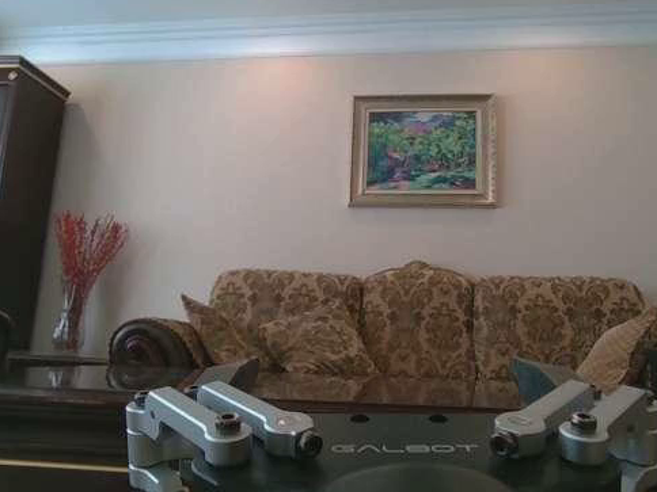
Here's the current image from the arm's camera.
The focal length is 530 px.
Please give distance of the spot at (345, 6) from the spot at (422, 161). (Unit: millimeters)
1034
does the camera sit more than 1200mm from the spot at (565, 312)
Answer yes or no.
Yes.
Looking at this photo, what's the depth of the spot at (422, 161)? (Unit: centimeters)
290.8
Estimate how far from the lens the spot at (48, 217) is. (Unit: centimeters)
320.8
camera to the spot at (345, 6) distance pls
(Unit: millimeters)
3068
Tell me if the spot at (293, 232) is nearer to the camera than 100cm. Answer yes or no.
No.
